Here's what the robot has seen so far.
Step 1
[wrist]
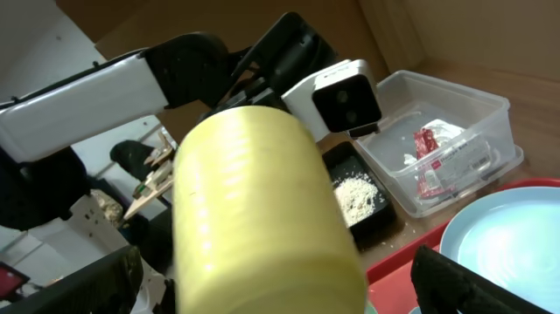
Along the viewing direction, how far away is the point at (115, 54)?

I'd estimate 719 mm.

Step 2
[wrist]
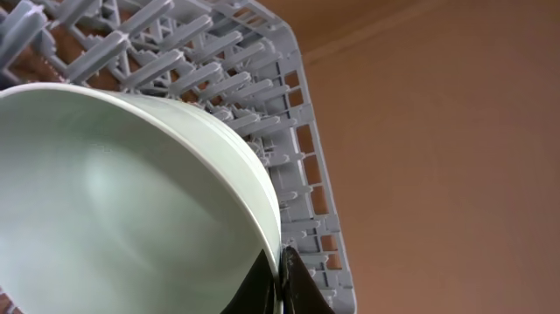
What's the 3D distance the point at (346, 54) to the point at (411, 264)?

Looks like 486 mm.

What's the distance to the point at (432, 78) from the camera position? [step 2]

578 mm from the camera.

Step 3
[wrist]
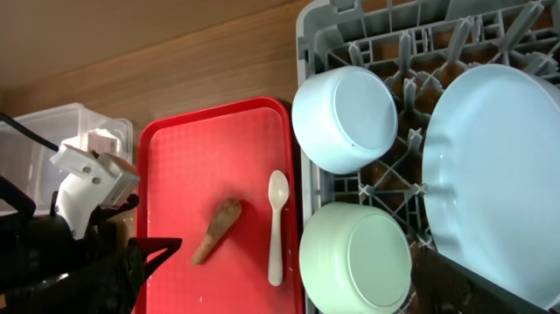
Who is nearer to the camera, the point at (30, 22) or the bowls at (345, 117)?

The bowls at (345, 117) is nearer the lens.

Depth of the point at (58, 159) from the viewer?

Looks like 247 mm.

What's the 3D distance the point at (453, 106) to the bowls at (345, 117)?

approx 104 mm

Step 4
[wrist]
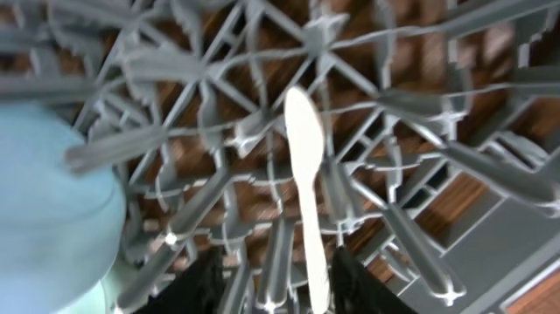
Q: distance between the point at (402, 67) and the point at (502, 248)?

roughly 146 mm

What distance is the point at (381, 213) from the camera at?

Roughly 182 mm from the viewpoint.

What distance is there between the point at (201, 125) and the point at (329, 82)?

Straight line: 83 mm.

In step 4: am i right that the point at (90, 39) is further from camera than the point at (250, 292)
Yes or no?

no

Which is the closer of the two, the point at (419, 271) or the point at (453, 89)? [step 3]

The nearer one is the point at (419, 271).

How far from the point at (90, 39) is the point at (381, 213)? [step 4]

My estimate is 219 mm.

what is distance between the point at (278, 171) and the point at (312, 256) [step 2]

Around 154 mm.

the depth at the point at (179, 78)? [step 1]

261 mm, roughly.

